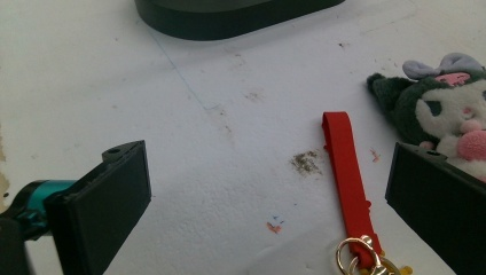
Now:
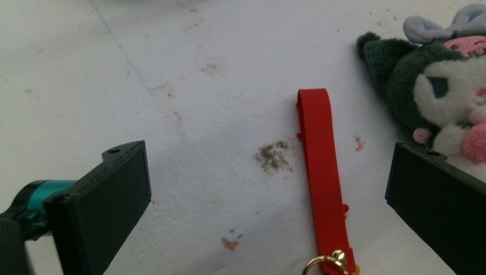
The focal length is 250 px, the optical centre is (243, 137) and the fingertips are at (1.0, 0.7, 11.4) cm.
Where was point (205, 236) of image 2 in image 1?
[253, 220]
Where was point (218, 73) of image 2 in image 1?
[258, 100]
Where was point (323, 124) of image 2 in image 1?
[345, 137]
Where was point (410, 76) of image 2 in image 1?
[412, 101]
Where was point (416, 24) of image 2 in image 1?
[412, 65]
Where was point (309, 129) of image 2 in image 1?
[335, 141]
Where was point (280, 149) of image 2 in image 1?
[310, 157]
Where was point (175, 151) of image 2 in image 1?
[227, 155]
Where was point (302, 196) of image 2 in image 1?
[331, 194]
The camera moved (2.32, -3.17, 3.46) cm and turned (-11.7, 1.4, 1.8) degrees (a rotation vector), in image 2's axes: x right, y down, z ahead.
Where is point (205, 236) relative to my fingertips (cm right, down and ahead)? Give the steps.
Same point in image 1: (253, 220)
Lens distortion: small
With the camera's turn undone = (253, 220) rotated by (11.7, -1.4, -1.8) degrees = (248, 166)
Disparity in y = 166 − 236 = -70 px
Pixels from centre = 166 − 137 = 29 px
Depth = (focal length × move down − pixels from centre × move ahead) ÷ disparity = (250 × (-3.17) − 29 × 3.46) ÷ (-70) = (-792.5 − 100.34) ÷ (-70) = -892.84 ÷ (-70) = 12.8 cm
Right of the camera = (x − centre x) × depth ÷ focal length = (205 − 243) × 12.8 ÷ 250 = -1.9 cm
Down from the camera = (y − centre y) × depth ÷ focal length = (236 − 137) × 12.8 ÷ 250 = 5.1 cm
Offset = (right, down, depth) − fingertips = (-1.9, 5.1, 12.8) − (1.0, 0.7, 11.4) = (-2.9, 4.4, 1.4) cm
If I closed now, would that point be between the fingertips? no
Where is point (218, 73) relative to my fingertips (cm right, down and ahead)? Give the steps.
Same point in image 1: (258, 100)
Lens distortion: small
With the camera's turn undone = (258, 100) rotated by (11.7, -1.4, -1.8) degrees = (250, 45)
Disparity in x = 250 − 218 = 32 px
Pixels from centre = 250 − 243 = 7 px
Depth = (focal length × move right − pixels from centre × move ahead) ÷ disparity = (250 × 2.32 − 7 × 3.46) ÷ 32 = (580 − 24.22) ÷ 32 = 555.78 ÷ 32 = 17.4 cm
Right of the camera = (x − centre x) × depth ÷ focal length = (218 − 243) × 17.4 ÷ 250 = -1.7 cm
Down from the camera = (y − centre y) × depth ÷ focal length = (73 − 137) × 17.4 ÷ 250 = -4.5 cm
Offset = (right, down, depth) − fingertips = (-1.7, -4.5, 17.4) − (1.0, 0.7, 11.4) = (-2.7, -5.2, 6.0) cm
If I closed now, would that point be between the fingertips? no
